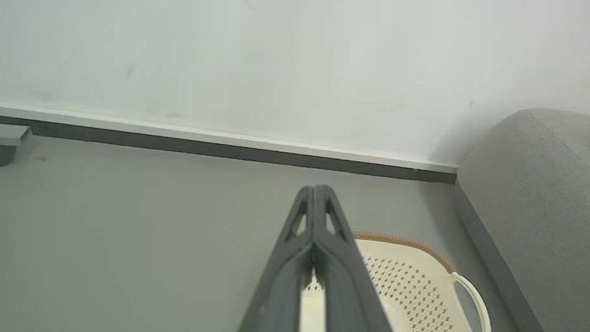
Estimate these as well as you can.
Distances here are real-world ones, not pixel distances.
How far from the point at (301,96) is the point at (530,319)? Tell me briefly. approx 593 mm
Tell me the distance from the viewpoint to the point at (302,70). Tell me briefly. It's 631 mm away.
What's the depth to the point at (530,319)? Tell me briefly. It's 489 mm away.
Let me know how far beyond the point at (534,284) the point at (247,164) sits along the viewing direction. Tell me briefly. I'd say 252 mm.
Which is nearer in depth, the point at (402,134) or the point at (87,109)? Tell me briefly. I'd say the point at (87,109).
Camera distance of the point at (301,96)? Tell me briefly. It's about 665 mm away.
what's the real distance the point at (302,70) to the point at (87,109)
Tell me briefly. About 430 mm.
